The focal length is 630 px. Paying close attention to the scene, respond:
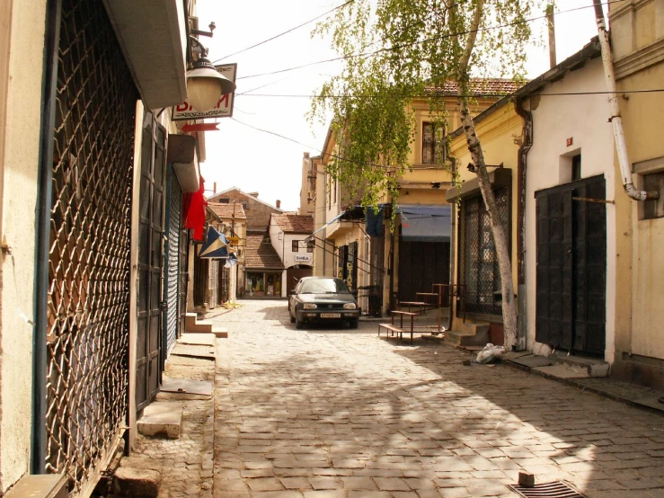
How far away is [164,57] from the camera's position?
450cm

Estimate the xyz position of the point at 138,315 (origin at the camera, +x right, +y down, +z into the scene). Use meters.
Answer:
(-1.72, 0.59, 5.62)

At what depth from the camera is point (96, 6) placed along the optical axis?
340 cm

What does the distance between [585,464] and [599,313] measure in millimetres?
4453

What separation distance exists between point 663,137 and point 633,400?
3.22m

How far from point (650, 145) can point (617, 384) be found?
308 cm

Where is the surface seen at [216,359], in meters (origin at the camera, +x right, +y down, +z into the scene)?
(-2.03, 1.95, 11.13)

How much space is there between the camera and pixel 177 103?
5797 millimetres

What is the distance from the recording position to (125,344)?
4.82 metres

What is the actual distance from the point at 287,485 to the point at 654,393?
5117 millimetres

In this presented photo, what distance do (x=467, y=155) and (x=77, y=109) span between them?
12.7 m

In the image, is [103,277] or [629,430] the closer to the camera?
[103,277]

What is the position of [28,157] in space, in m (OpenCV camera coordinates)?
(-1.07, -0.32, 2.23)

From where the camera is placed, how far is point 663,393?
7.39m

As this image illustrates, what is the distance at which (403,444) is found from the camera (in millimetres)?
5617

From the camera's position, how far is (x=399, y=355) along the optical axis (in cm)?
1211

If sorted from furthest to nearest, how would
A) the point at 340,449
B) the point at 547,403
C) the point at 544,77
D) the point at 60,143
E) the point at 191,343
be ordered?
the point at 191,343
the point at 544,77
the point at 547,403
the point at 340,449
the point at 60,143

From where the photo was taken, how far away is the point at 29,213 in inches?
88.7

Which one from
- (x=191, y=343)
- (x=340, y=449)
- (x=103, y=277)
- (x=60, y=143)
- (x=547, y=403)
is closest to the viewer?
(x=60, y=143)

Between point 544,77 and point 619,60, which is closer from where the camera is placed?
point 619,60

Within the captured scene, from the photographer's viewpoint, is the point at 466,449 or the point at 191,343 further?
the point at 191,343

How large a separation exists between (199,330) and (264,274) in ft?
126

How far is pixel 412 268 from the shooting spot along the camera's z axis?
73.9 ft
